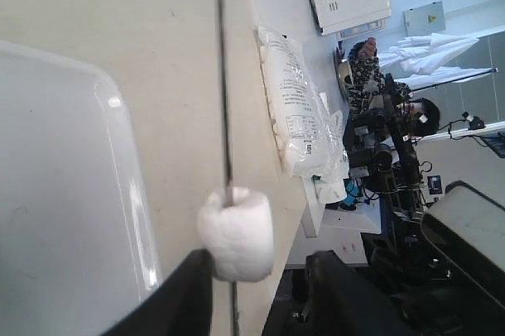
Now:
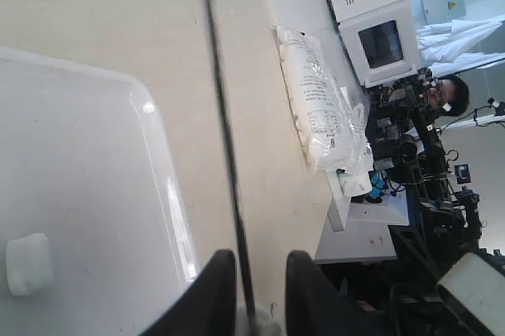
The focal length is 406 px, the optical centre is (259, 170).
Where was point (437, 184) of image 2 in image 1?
[410, 194]
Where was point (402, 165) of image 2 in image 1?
[377, 174]
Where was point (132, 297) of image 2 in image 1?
[83, 307]
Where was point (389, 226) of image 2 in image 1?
[362, 233]
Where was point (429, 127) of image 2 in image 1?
[404, 138]
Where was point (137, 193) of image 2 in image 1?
[95, 194]
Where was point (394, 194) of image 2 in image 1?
[368, 203]
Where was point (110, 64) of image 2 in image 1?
[74, 54]
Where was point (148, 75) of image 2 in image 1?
[117, 68]
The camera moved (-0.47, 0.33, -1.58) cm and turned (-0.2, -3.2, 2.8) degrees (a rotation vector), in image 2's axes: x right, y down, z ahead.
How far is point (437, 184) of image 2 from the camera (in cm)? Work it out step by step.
Match in image 1: (410, 194)
Lens distortion: small
Corrected for the turn = (410, 194) rotated by (0.2, 3.2, -2.8) degrees = (437, 185)
Shift in y = 185 - 184 = 1 px, too small to triangulate
Depth ≈ 139.7 cm
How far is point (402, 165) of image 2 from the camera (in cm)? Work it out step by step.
Match in image 1: (377, 174)
Lens distortion: small
Corrected for the turn = (377, 174) rotated by (0.2, 3.2, -2.8) degrees = (402, 166)
Shift in y = 166 - 165 = 1 px, too small to triangulate
Depth ≈ 143.5 cm
